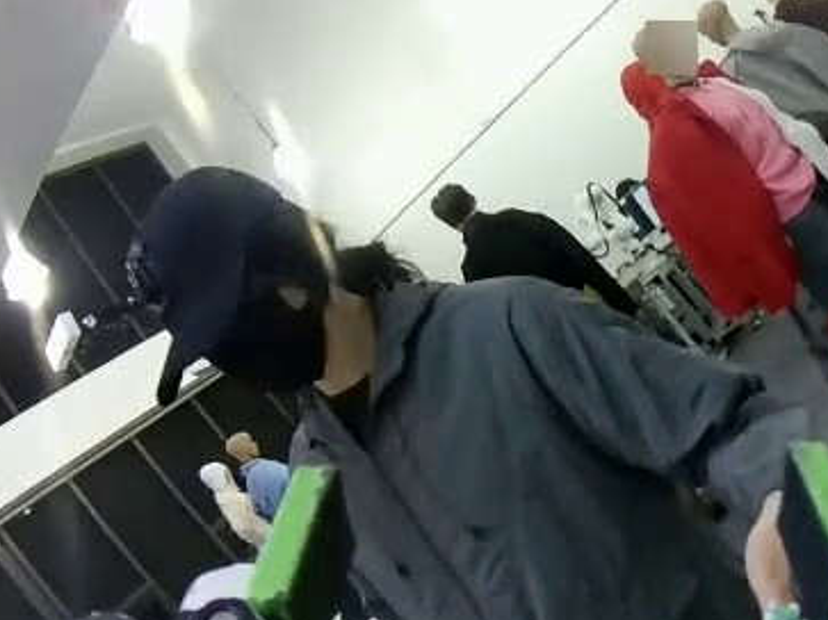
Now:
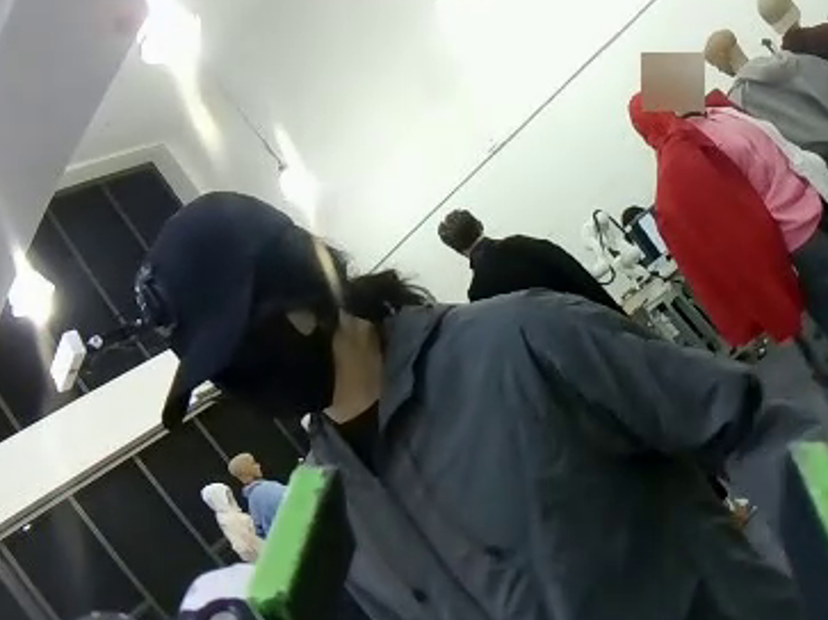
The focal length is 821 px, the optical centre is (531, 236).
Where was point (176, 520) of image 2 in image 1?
[175, 501]
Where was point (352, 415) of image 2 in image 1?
[342, 388]
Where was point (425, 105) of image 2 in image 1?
[416, 80]
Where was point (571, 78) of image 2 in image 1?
[563, 50]
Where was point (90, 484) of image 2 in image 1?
[88, 466]
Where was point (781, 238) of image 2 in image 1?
[774, 208]
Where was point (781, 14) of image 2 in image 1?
out of view
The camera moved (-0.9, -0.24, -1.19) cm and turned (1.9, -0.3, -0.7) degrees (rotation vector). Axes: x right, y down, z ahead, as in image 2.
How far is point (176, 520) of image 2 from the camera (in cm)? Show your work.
Same point in image 1: (175, 501)
Lens distortion: too large to triangulate
Depth by eye ≈ 657.8 cm
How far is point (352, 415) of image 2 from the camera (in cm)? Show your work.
Same point in image 1: (342, 388)
Lens distortion: small
Without the rotation = (342, 388) rotated by (-1.9, 0.3, 0.7) degrees = (343, 414)
Parallax in x = 343 - 352 = -9 px, too small to triangulate
Depth by eye ≈ 85.1 cm
